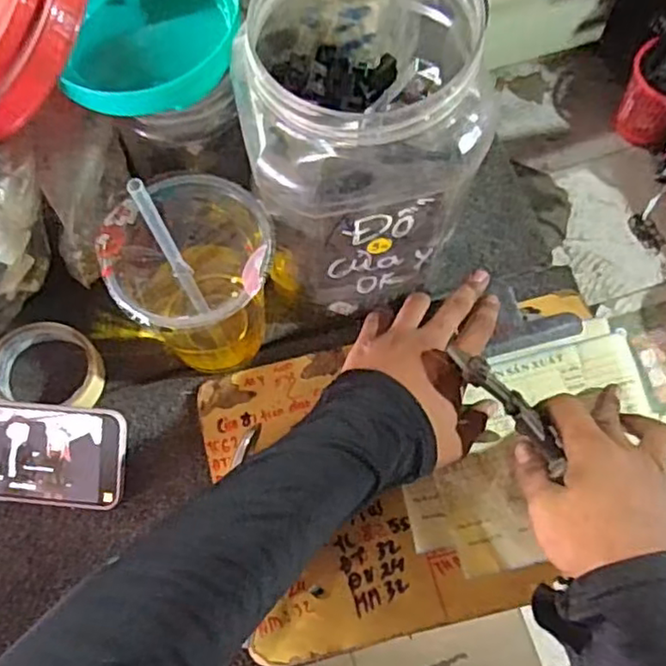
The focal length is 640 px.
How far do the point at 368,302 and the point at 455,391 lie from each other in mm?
119

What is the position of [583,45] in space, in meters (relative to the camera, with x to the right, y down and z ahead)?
(0.689, -0.777, 2.006)

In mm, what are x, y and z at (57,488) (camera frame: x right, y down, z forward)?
(-225, 128, 487)

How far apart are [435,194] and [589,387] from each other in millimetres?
219

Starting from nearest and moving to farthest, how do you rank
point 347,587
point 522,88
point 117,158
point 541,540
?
1. point 541,540
2. point 347,587
3. point 117,158
4. point 522,88

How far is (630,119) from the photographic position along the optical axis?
1847mm

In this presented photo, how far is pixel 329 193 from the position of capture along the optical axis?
1.324ft

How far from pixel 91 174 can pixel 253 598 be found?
0.348 m

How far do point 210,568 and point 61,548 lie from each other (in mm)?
246

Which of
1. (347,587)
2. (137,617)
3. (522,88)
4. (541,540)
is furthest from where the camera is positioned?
(522,88)

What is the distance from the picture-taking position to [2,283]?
0.482m

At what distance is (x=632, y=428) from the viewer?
485mm

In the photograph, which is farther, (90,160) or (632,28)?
(632,28)

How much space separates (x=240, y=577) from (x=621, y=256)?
1695 millimetres

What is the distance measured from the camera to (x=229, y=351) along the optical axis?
52.4 cm

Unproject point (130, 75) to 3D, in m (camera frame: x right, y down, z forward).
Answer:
(-0.143, -0.173, 0.466)

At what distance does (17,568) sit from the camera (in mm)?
470

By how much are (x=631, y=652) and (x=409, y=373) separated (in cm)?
22.0

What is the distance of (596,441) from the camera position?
0.424 meters

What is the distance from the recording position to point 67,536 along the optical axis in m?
0.482

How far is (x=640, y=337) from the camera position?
167.9 cm

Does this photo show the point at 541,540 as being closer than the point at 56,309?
Yes

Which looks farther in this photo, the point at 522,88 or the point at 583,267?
the point at 522,88
